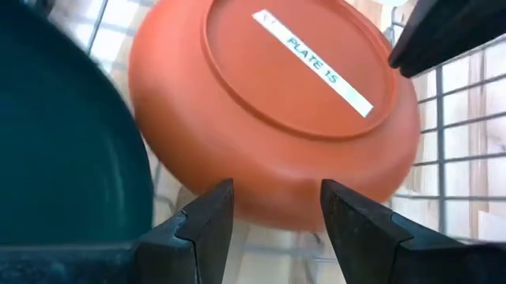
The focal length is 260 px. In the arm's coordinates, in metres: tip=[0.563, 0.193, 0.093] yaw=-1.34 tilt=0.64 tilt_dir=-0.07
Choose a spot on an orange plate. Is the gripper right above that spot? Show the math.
Orange plate: pixel (245, 118)
Spot straight below the gripper: (276, 189)
Gap right in the picture: about -0.014 m
Gap up in the picture: about 0.031 m
Picture right, in the arm's axes = (cos(yaw), sin(yaw)) = (cos(-1.34), sin(-1.34)) = (0.229, -0.973)
Picture up, in the arm's axes = (-sin(yaw), cos(yaw)) = (0.973, 0.229)
Move = gap right * picture right + gap up * picture up = -0.014 * (0.229, -0.973) + 0.031 * (0.973, 0.229) = (0.027, 0.021) m
Target = tip + move = (0.563, 0.193) + (0.027, 0.021) = (0.590, 0.214) m
Length of the move = sqrt(0.027^2 + 0.021^2) = 0.034 m
Lined up (within 0.02 m)? 0.034 >= 0.02, so no
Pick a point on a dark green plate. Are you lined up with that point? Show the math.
Dark green plate: pixel (76, 184)
Spot straight below the gripper: (276, 189)
Gap right in the picture: about -0.094 m
Gap up in the picture: about 0.003 m
Picture right, in the arm's axes = (cos(yaw), sin(yaw)) = (cos(-1.34), sin(-1.34)) = (0.229, -0.973)
Picture up, in the arm's axes = (-sin(yaw), cos(yaw)) = (0.973, 0.229)
Move = gap right * picture right + gap up * picture up = -0.094 * (0.229, -0.973) + 0.003 * (0.973, 0.229) = (-0.019, 0.092) m
Target = tip + move = (0.563, 0.193) + (-0.019, 0.092) = (0.544, 0.285) m
Length of the move = sqrt((-0.019)^2 + 0.092^2) = 0.094 m
Lined up (within 0.02 m)? 0.094 >= 0.02, so no
